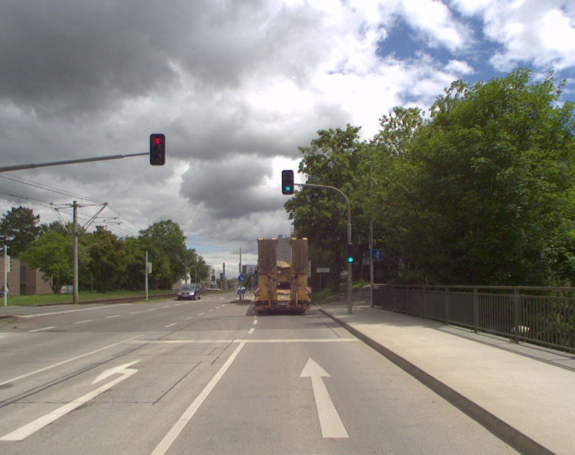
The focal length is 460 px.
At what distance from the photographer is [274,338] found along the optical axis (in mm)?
12575

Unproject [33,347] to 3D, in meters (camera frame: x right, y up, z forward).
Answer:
(-6.35, -2.97, 11.27)

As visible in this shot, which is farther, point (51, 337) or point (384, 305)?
point (384, 305)

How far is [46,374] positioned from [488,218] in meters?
15.1

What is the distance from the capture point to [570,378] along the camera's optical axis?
6.12 m

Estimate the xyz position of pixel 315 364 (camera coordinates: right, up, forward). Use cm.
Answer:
(54, -251, 830)

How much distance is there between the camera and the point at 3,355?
9955 millimetres

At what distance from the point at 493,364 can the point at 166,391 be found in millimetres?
5131

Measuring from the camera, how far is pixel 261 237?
67.3 ft

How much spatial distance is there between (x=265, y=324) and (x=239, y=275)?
21.6 meters

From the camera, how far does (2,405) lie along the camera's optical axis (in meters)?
5.78

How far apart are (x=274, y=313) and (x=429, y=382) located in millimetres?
16585

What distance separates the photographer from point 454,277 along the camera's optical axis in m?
17.8

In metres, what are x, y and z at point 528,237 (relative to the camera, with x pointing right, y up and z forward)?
(9.00, -0.40, 17.25)

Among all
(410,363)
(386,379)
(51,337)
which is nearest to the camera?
(386,379)

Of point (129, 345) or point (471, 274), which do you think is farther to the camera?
point (471, 274)

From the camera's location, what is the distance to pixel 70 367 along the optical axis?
333 inches

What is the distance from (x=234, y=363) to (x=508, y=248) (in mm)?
11276

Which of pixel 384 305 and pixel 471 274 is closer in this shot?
pixel 471 274

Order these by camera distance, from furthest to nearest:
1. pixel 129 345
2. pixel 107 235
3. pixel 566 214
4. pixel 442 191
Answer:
pixel 107 235
pixel 566 214
pixel 442 191
pixel 129 345

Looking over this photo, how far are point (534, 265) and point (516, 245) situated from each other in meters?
1.29

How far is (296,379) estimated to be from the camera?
7.09 metres

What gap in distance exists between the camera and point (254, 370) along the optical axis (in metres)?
7.88
